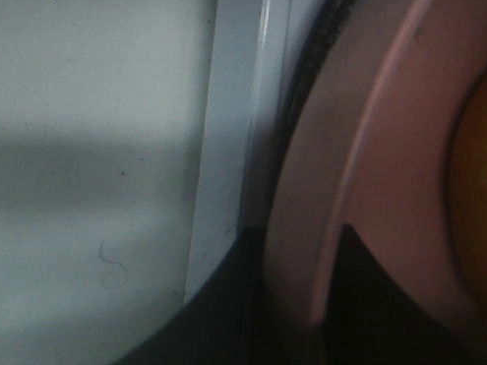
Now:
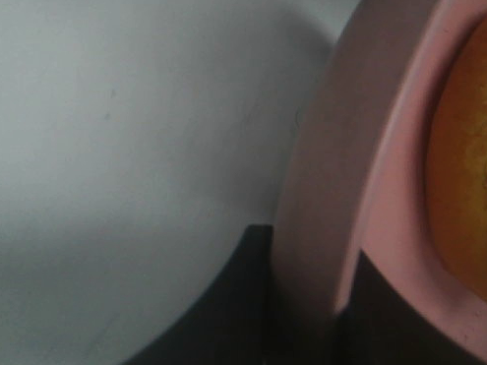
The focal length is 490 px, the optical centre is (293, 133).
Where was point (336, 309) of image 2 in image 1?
on the gripper
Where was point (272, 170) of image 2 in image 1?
out of view
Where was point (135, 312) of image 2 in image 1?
out of view
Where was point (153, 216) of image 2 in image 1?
out of view
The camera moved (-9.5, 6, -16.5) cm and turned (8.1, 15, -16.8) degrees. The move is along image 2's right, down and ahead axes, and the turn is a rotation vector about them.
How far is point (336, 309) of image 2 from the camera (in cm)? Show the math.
Same point in image 1: it moves with the camera, so can't triangulate
Depth ≈ 7.9 cm
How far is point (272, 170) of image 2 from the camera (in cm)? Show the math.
Same point in image 1: out of view, so can't triangulate
Depth ≈ 26.9 cm
